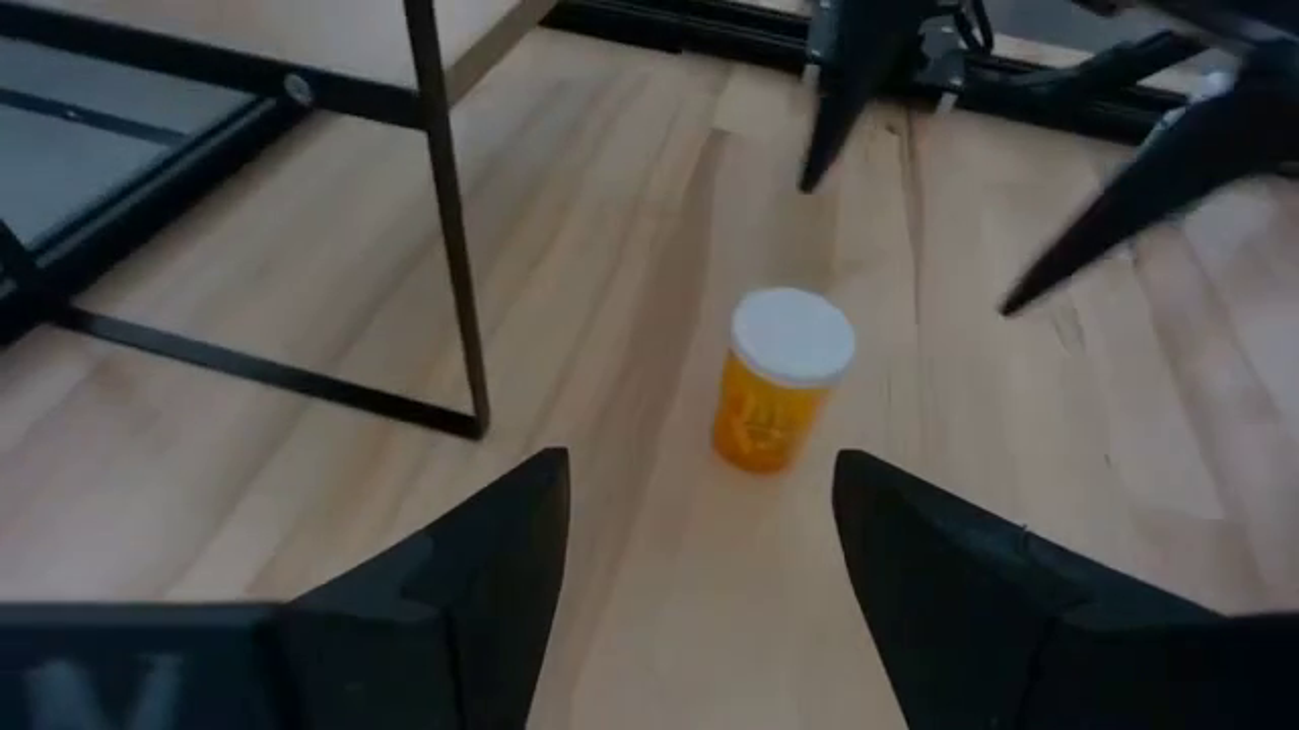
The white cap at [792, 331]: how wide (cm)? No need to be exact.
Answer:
4 cm or so.
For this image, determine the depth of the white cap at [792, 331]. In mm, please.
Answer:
That's 237 mm.
